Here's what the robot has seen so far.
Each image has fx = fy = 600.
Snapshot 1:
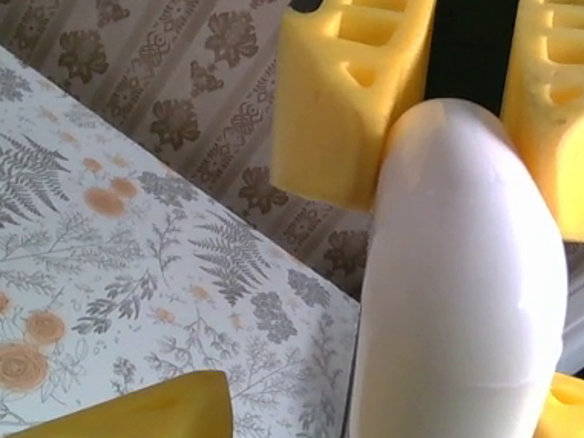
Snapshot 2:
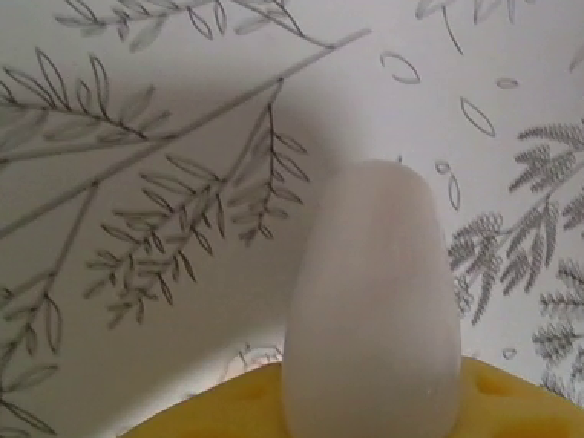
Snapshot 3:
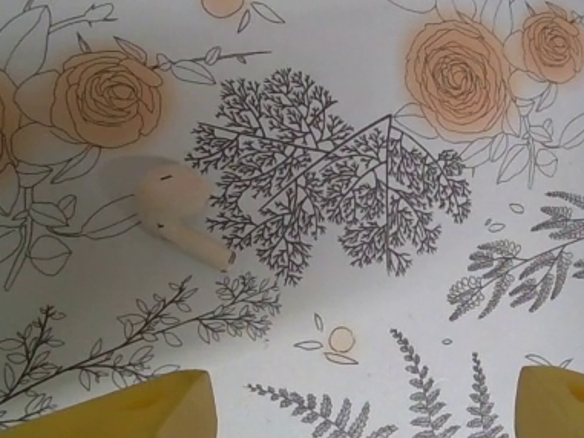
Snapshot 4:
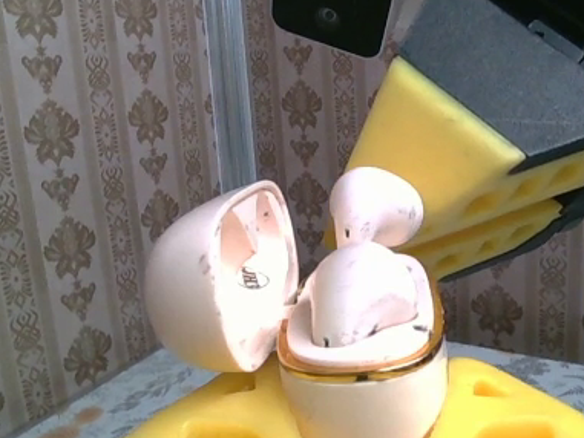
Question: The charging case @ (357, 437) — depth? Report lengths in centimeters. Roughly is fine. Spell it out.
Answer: Eight centimetres.

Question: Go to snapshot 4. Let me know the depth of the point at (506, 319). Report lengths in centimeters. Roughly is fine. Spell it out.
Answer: Seventy-six centimetres.

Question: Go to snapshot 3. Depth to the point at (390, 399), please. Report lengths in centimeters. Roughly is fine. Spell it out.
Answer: Seventeen centimetres.

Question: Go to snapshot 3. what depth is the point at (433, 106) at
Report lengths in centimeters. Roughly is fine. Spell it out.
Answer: Eighteen centimetres.

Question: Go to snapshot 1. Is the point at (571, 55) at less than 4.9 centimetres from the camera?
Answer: No.

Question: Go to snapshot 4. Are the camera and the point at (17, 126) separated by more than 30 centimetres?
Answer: Yes.

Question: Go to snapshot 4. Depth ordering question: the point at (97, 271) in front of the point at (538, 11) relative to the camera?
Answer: No.

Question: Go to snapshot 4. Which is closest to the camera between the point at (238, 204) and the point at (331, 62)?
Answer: The point at (238, 204).

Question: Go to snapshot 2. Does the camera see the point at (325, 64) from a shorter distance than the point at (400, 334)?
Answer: No.

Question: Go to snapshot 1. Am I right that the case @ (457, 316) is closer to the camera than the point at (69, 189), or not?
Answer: Yes.

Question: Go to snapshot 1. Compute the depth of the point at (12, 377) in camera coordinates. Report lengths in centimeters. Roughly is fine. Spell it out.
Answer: Forty-two centimetres.

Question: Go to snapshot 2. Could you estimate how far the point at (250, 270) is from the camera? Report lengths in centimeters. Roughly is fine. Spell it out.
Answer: Twelve centimetres.

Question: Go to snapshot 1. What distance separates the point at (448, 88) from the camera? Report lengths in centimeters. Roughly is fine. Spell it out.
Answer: Fifteen centimetres.

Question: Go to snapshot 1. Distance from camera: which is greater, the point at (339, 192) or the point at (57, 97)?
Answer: The point at (57, 97).

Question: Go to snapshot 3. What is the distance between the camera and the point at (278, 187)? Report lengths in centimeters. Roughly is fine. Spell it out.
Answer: Seventeen centimetres.

